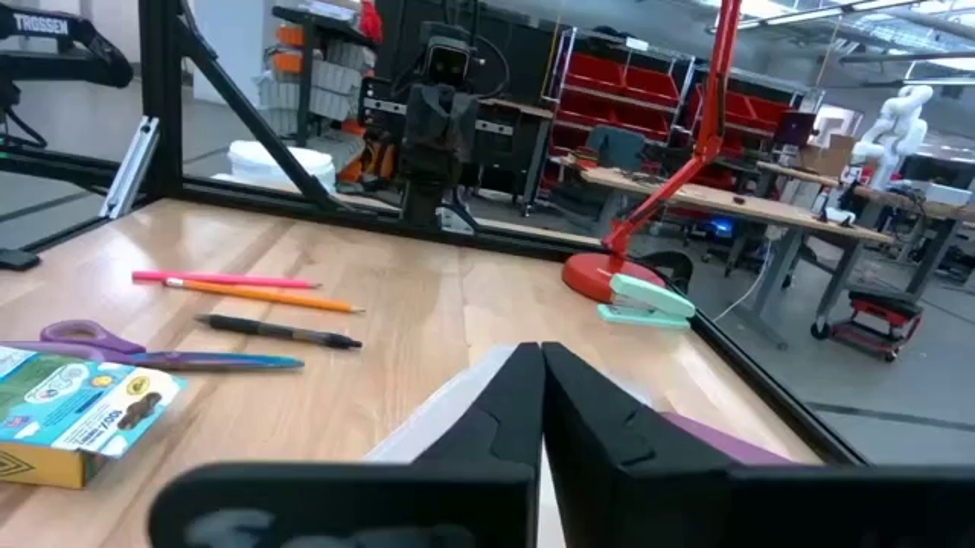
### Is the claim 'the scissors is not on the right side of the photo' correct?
yes

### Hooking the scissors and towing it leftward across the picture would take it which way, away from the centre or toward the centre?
away from the centre

